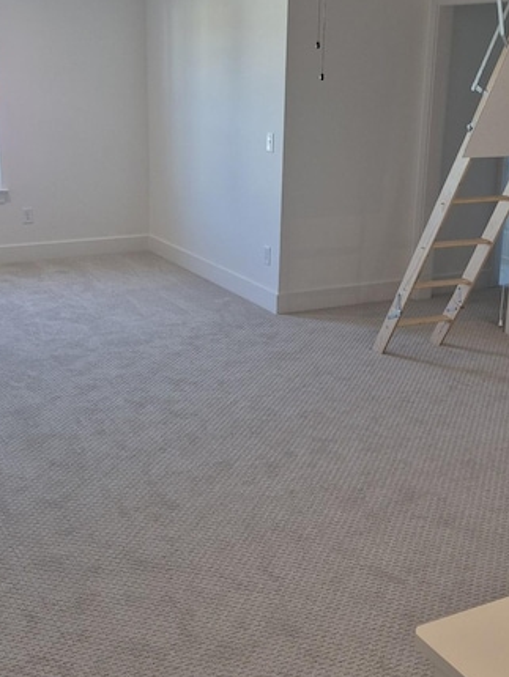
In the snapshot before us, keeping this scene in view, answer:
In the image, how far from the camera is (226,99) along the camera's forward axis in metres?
6.31

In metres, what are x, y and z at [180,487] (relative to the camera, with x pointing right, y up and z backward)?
(-0.30, -0.60, -3.64)

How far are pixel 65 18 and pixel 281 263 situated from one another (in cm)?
293

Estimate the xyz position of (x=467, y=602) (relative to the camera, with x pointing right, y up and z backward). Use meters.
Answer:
(0.67, -0.84, -2.90)

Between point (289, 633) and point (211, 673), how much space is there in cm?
29

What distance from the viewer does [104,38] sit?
727cm

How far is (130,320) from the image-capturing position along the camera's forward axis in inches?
229

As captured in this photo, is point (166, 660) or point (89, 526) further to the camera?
point (89, 526)

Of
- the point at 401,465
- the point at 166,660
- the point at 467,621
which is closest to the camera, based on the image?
the point at 467,621

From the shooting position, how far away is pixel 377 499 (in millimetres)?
3573

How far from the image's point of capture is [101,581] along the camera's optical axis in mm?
2989

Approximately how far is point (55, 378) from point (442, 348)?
2249 mm

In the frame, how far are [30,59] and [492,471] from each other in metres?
5.10

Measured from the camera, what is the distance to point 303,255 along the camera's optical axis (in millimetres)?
6006

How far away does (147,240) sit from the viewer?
25.9 feet

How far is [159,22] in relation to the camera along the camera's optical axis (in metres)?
7.16

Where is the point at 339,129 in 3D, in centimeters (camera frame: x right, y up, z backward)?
(56, 138, -586)

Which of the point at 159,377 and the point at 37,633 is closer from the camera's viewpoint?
the point at 37,633

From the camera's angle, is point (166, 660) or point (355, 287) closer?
point (166, 660)

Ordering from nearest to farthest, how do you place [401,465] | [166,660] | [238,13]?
1. [166,660]
2. [401,465]
3. [238,13]

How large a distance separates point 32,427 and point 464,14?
4.09 m

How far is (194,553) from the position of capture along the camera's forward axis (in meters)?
3.17

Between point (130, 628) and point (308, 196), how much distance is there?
3714 millimetres
